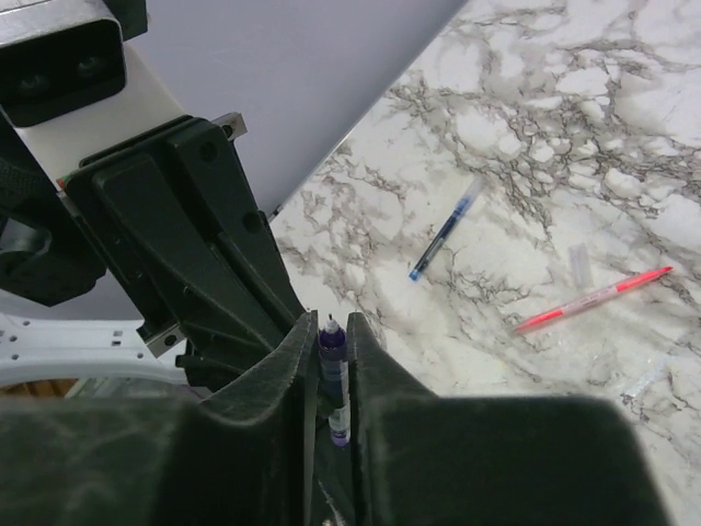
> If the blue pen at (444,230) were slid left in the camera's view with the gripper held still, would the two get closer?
Yes
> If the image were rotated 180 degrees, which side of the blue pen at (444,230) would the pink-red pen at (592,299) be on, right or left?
Left
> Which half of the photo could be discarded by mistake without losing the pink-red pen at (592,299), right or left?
Left
